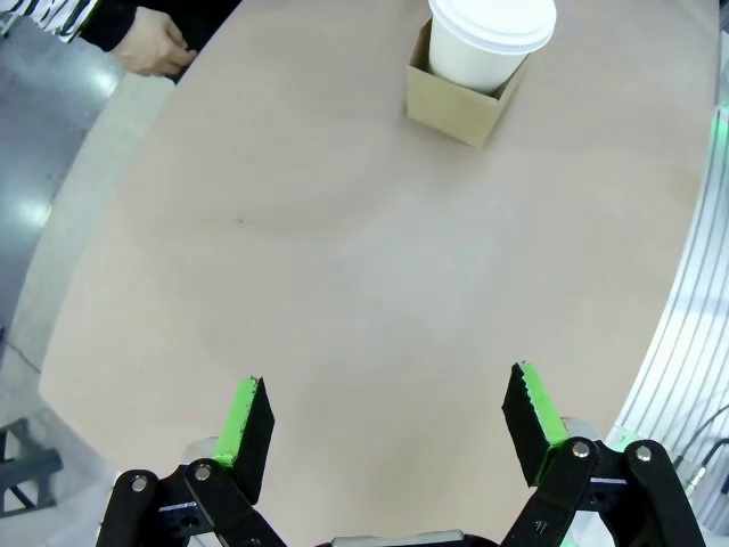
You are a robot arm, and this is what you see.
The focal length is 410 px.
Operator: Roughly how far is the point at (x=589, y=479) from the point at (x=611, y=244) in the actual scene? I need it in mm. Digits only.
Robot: 357
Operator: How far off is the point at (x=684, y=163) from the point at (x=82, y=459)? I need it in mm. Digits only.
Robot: 2111
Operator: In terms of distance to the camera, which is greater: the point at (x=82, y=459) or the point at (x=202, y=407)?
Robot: point at (x=82, y=459)
